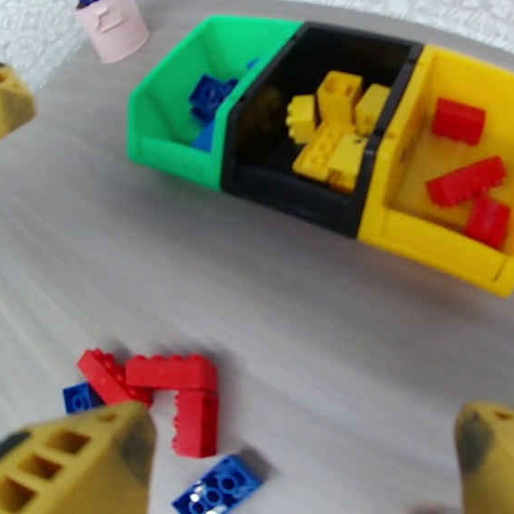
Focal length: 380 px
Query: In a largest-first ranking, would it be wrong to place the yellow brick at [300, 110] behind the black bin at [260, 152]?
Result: no
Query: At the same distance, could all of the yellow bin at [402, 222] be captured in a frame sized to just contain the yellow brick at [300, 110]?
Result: no
